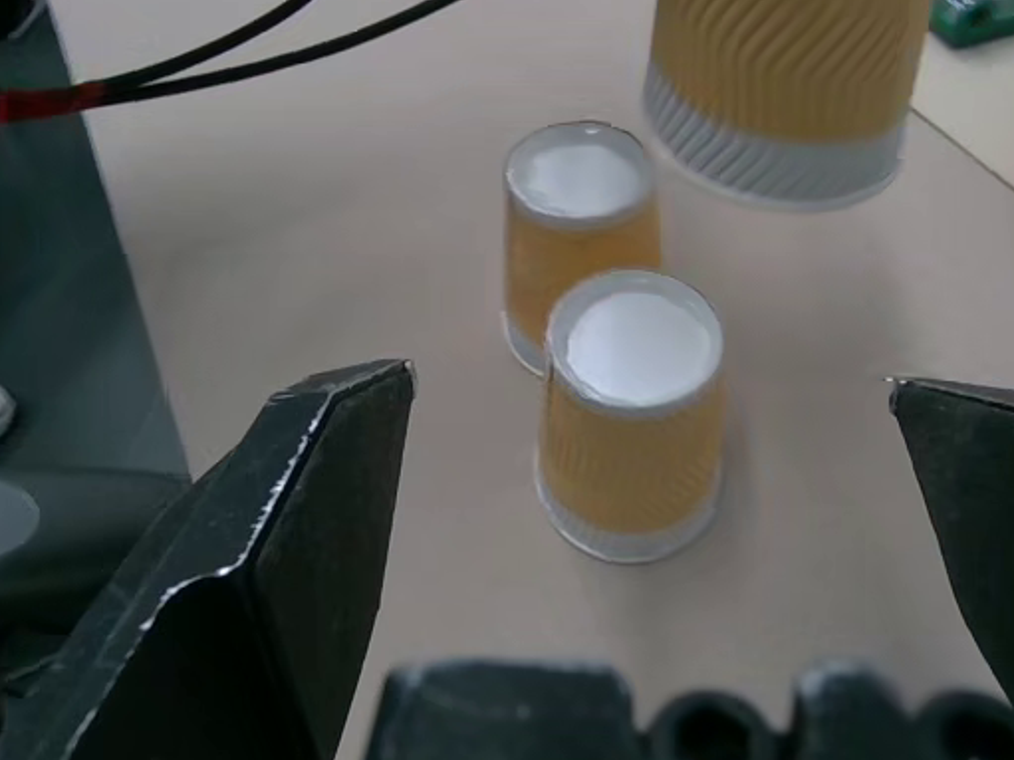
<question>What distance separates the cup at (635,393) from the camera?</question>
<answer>It's 20.1 centimetres away.</answer>
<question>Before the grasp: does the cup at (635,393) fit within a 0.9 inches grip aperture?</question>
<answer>no</answer>
